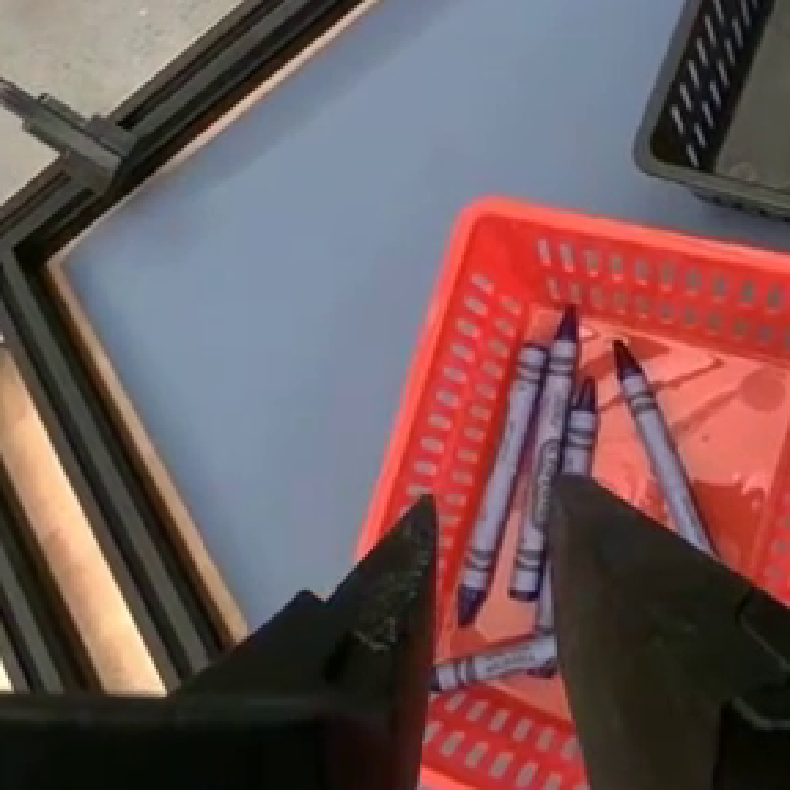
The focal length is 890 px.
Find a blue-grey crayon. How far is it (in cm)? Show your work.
Pixel: (533, 357)
Opposite edges: (464, 625), (534, 346)
Span in the image = √((534 - 464)² + (625 - 346)²) = 288 px
Real span ≈ 8.9 cm
Depth = focal length × real span / span in the image = 890 × 8.9 / 288 = 27.5 cm
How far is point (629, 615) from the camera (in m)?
0.07
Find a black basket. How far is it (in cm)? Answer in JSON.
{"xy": [741, 138], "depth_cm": 27.7}
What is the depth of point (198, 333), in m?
0.33
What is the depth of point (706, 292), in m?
0.24
